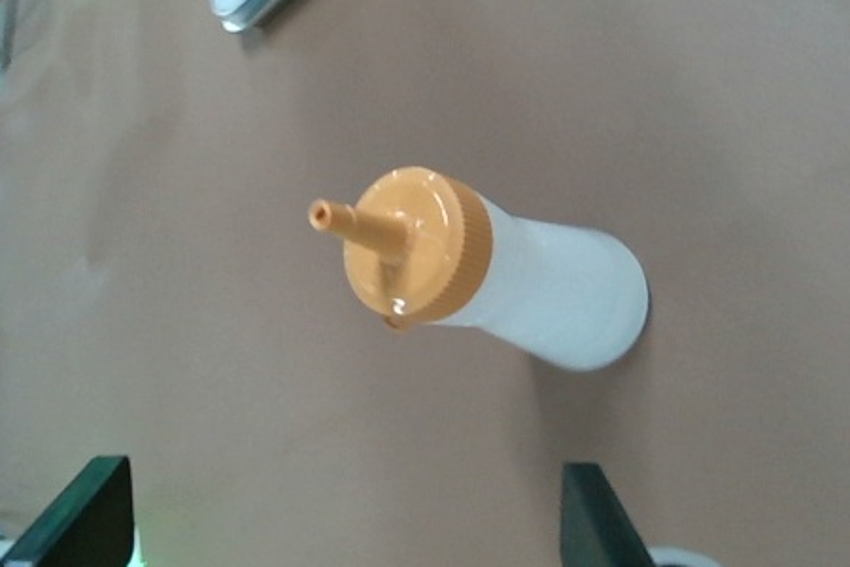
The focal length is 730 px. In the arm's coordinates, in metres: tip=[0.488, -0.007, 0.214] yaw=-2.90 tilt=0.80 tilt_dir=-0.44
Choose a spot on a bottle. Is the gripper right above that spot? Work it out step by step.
Bottle: pixel (431, 254)
Going straight down, the gripper lands at: (678, 471)
Gap right in the image ≈ -0.020 m
Gap up in the image ≈ 0.069 m
Image right, in the arm's axes = (cos(yaw), sin(yaw)) = (cos(-2.90), sin(-2.90)) = (-0.971, -0.239)
Image up, in the arm's axes = (-sin(yaw), cos(yaw)) = (0.239, -0.971)
Move = gap right · image right + gap up · image up = -0.020 · (-0.971, -0.239) + 0.069 · (0.239, -0.971) = (0.036, -0.062) m
New position = tip + move = (0.488, -0.007) + (0.036, -0.062) = (0.524, -0.069) m
Distance to move = √(0.036² + (-0.062)²) = 0.072 m
Lined up (within 0.02 m)? 0.072 ≥ 0.02, so no
